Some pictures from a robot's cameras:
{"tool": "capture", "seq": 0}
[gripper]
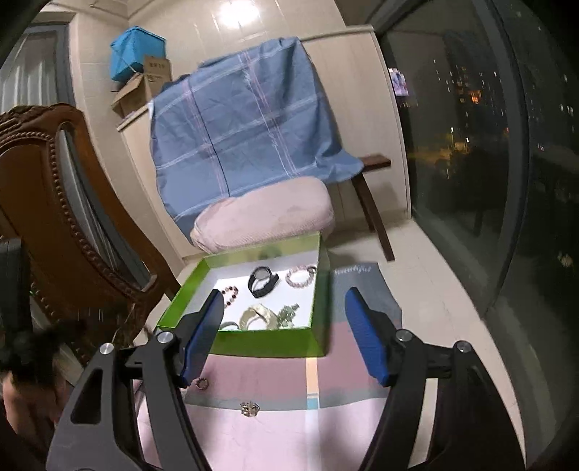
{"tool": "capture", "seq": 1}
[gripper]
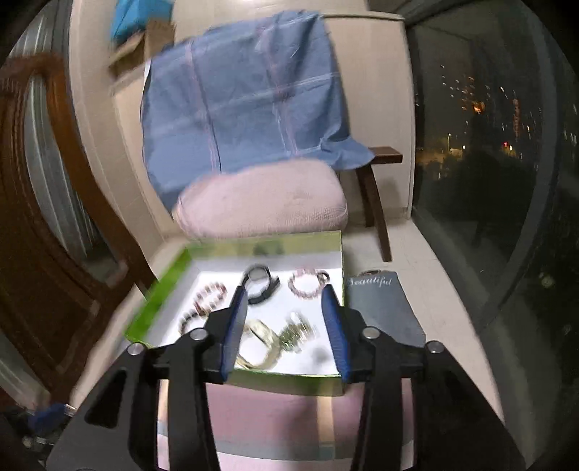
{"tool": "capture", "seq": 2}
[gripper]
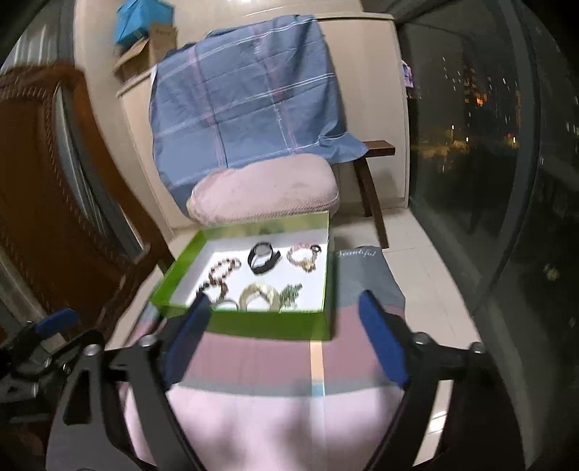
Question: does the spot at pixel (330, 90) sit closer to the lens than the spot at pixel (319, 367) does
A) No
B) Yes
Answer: A) No

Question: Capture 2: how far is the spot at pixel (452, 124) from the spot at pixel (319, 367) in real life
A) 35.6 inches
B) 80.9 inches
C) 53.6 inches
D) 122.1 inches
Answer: A) 35.6 inches

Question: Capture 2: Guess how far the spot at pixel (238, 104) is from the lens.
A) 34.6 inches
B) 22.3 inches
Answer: A) 34.6 inches

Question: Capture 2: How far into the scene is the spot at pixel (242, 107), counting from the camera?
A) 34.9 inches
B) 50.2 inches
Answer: A) 34.9 inches

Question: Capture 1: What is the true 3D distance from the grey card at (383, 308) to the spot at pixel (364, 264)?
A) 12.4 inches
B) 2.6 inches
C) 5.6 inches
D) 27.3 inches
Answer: D) 27.3 inches

